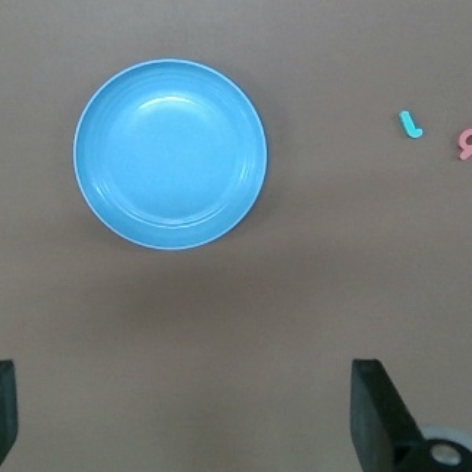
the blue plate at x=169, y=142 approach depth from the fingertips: 0.44 m
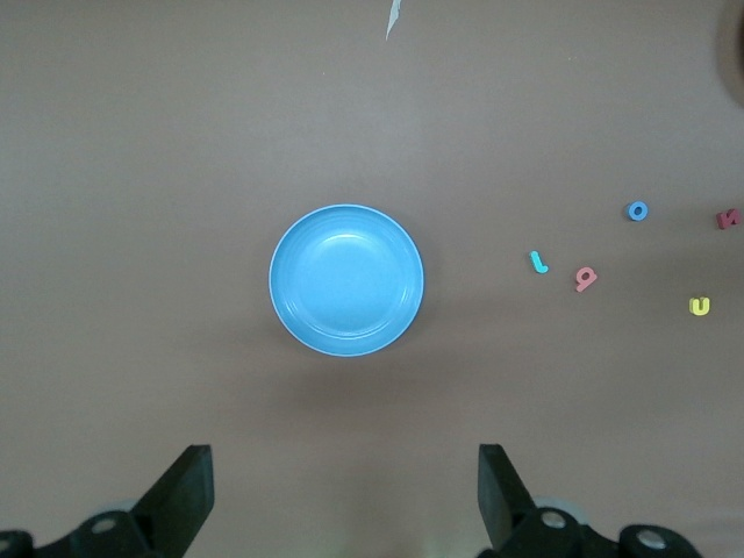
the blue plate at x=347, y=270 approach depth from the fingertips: 0.43 m
